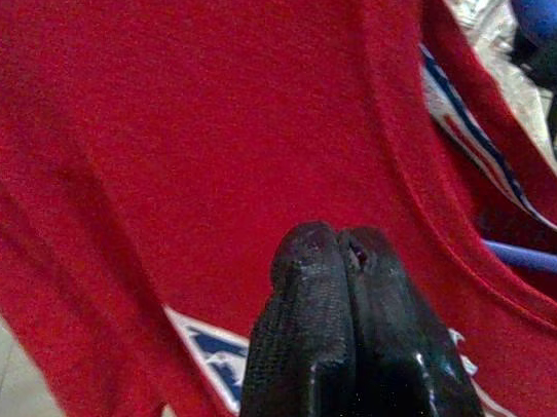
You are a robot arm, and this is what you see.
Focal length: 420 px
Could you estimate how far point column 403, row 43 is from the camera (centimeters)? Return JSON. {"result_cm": 10.2}
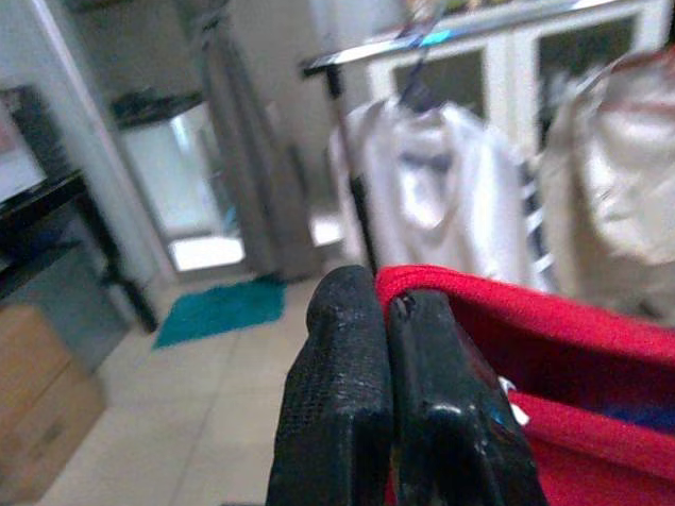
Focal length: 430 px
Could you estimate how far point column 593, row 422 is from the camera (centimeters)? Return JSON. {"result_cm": 8.7}
